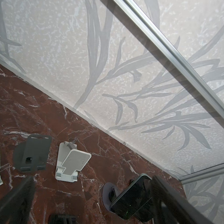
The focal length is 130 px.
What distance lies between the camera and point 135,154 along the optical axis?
0.68 metres

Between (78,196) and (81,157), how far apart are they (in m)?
0.12

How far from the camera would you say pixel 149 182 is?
37.0cm

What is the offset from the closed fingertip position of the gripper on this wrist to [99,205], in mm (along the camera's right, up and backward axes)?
(-25, -221, -297)

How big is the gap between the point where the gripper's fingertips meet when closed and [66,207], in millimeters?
315

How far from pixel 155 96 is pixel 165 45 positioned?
195 mm

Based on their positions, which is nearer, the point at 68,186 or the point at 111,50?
the point at 68,186

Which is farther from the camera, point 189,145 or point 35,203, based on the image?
point 189,145

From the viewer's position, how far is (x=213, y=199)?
0.75m

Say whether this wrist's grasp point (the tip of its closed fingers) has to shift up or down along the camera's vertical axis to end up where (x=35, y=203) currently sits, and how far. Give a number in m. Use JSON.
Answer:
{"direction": "down", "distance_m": 0.154}

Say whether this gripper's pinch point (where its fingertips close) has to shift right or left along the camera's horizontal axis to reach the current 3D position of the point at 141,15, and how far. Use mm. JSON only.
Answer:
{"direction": "right", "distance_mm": 90}

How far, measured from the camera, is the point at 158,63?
0.46 metres

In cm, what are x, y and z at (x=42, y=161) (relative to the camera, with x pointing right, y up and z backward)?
(-17.6, -11.7, -29.6)

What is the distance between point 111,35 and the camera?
402 mm

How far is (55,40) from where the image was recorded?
404mm

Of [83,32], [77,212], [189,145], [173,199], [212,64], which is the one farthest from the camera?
[189,145]

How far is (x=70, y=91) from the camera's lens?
52.2 cm

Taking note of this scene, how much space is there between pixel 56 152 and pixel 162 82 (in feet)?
1.46

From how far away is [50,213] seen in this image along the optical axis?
0.950ft

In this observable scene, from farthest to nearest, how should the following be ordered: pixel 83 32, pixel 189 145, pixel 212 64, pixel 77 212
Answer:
pixel 189 145 → pixel 212 64 → pixel 83 32 → pixel 77 212

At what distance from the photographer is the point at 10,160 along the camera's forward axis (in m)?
0.28

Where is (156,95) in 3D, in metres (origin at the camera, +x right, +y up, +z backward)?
(0.172, 0.060, -0.537)

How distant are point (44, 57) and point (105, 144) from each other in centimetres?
41.2

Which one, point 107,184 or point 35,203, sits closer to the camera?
point 35,203

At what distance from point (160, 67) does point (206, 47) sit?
130mm

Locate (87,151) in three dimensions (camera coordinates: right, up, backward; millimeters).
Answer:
(-97, -140, -469)

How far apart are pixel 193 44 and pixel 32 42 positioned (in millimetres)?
522
